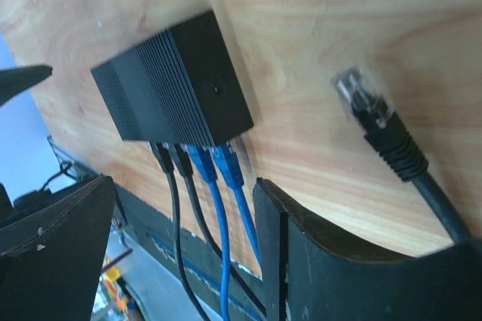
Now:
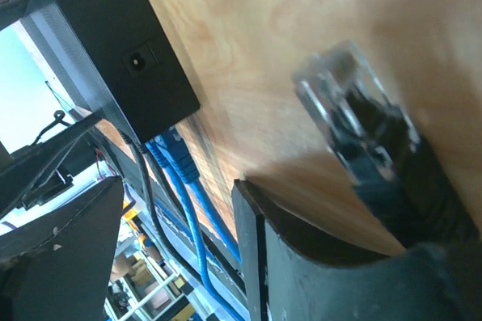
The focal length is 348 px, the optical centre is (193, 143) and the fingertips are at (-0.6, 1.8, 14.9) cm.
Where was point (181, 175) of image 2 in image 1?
[231, 182]
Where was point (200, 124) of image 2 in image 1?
[248, 143]
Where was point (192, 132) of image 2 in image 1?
[239, 150]
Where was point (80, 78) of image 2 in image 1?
[146, 108]
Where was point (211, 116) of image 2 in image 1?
[262, 132]
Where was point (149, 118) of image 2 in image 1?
[220, 129]
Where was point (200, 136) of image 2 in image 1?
[245, 153]
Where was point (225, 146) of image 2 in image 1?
[269, 156]
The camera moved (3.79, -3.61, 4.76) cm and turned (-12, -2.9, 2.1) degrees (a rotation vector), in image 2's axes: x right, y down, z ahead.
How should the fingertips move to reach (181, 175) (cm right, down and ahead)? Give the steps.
Same point in image 1: (231, 182)
Lens distortion: small
With the camera's turn undone = (231, 182) rotated by (12, 2.9, -2.1) degrees = (249, 107)
Parallax in x = 249 - 181 = 68 px
Pixels from centre = 249 - 193 = 56 px
Depth = (focal length * move right - pixels from centre * move ahead) / parallax = (348 * 3.79 - 56 * 4.76) / 68 = (1318.92 - 266.56) / 68 = 1052.36 / 68 = 15.5 cm
Right of the camera = (x - centre x) * depth / focal length = (181 - 193) * 15.5 / 348 = -0.5 cm
Down from the camera = (y - centre y) * depth / focal length = (175 - 143) * 15.5 / 348 = 1.4 cm
From the fingertips = (right, down, depth) - fingertips = (-0.5, 1.4, 15.5) - (-0.6, 1.8, 14.9) = (0.1, -0.4, 0.6) cm
If I closed now, would that point be between the fingertips? maybe
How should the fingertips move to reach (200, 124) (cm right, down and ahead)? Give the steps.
Same point in image 1: (248, 143)
Lens distortion: small
With the camera's turn undone = (248, 143) rotated by (12, 2.9, -2.1) degrees = (266, 66)
Parallax in x = 266 - 200 = 66 px
Pixels from centre = 266 - 193 = 73 px
Depth = (focal length * move right - pixels from centre * move ahead) / parallax = (348 * 3.79 - 73 * 4.76) / 66 = (1318.92 - 347.48) / 66 = 971.44 / 66 = 14.7 cm
Right of the camera = (x - centre x) * depth / focal length = (200 - 193) * 14.7 / 348 = 0.3 cm
Down from the camera = (y - centre y) * depth / focal length = (124 - 143) * 14.7 / 348 = -0.8 cm
From the fingertips = (right, down, depth) - fingertips = (0.3, -0.8, 14.7) - (-0.6, 1.8, 14.9) = (0.9, -2.6, -0.2) cm
If I closed now, would that point be between the fingertips? no
